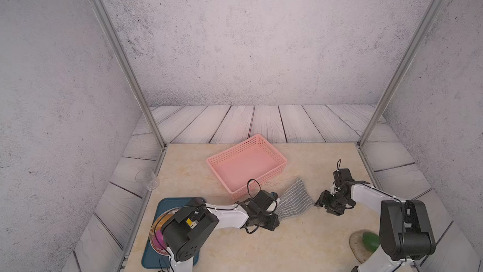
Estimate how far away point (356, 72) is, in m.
0.952
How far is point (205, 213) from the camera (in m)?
0.535
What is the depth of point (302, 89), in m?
1.018
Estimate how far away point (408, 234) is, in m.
0.479
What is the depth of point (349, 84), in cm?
99.4
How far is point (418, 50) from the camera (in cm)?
84.6
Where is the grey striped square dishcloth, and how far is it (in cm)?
(294, 198), 93.0 cm
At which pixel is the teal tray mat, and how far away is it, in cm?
(196, 252), 51.5 cm
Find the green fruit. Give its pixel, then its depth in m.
(370, 240), 0.859 m
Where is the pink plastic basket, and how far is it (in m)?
(254, 158), 1.143 m
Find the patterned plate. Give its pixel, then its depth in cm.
(157, 247), 81.6 cm
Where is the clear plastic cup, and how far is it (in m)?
(146, 177), 1.043 m
